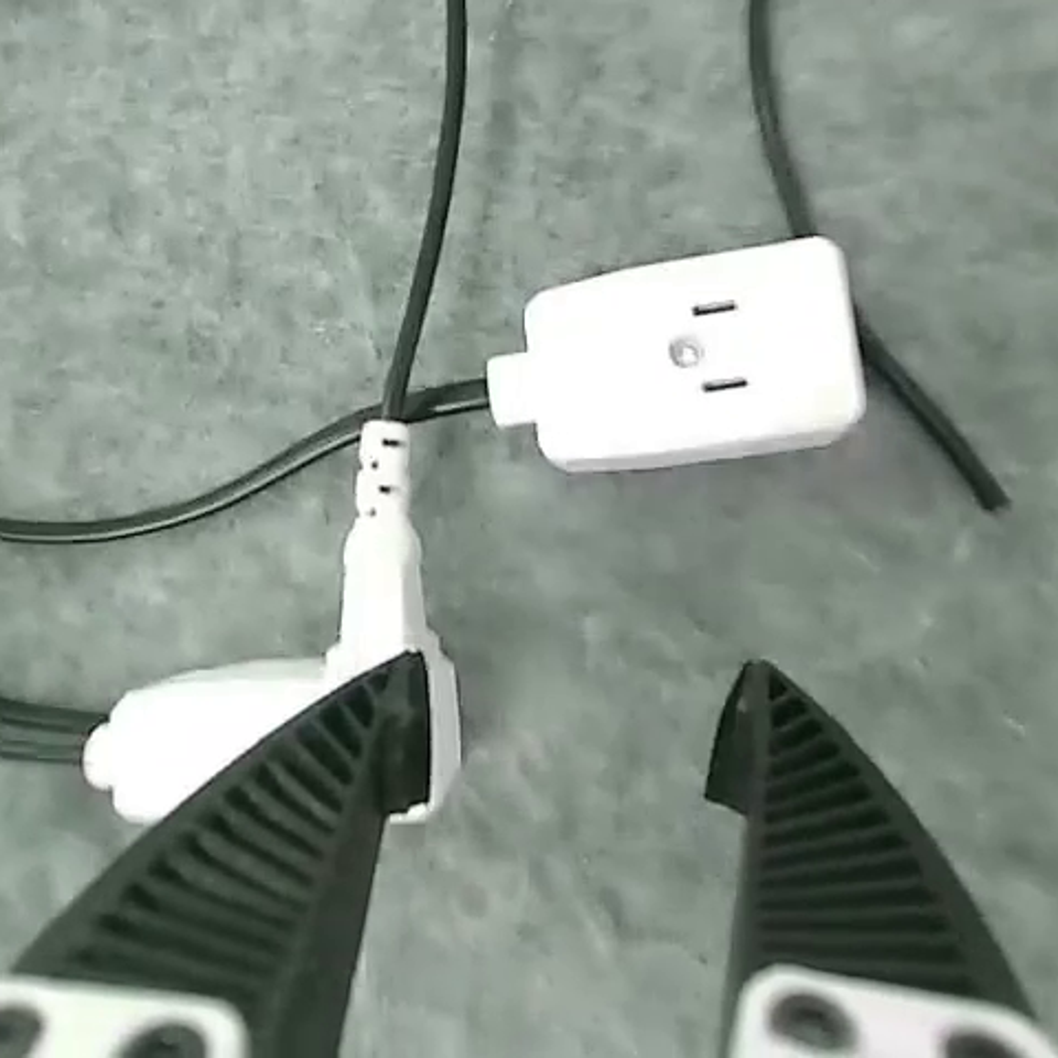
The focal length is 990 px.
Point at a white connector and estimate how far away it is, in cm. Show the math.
Pixel: (719, 353)
Endpoints: (491, 389), (853, 336)
Size in the image = sqrt((853 - 491)^2 + (389 - 336)^2) = 366 px
True size: about 5.7 cm
Depth = focal length * true size / size in the image = 990 * 5.7 / 366 = 15.4 cm
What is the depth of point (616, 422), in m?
0.156
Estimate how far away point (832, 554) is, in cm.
16.9
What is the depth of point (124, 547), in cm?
18.1
